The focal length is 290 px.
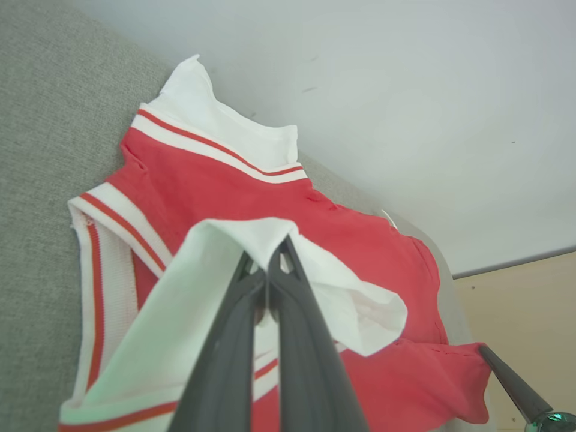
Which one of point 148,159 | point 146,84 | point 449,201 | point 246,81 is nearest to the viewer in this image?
point 148,159

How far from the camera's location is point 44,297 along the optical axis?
0.361 feet

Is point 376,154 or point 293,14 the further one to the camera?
point 376,154

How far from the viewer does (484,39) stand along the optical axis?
41.1 cm

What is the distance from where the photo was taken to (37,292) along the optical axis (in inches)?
4.29

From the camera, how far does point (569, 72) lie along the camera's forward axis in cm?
46.8

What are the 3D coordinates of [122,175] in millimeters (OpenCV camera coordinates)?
(-97, -24, 163)

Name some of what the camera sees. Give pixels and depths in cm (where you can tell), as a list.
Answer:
- red cotton jersey (215, 186)
- beige floor (557, 299)
- plain pale grey wall (420, 90): 46.6 cm

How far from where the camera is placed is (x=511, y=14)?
38.6cm

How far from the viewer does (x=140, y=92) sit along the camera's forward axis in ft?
0.703

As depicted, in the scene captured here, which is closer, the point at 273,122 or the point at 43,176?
the point at 43,176

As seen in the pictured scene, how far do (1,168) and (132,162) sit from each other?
0.216 ft

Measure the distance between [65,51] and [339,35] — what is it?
31.4cm

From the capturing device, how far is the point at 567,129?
0.574 metres

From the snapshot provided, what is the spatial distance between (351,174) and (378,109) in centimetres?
15.5

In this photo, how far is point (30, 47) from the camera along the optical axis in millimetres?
159

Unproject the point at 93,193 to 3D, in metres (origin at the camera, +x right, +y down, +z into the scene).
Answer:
(-0.102, -0.012, 0.145)

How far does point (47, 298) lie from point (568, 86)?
0.717m
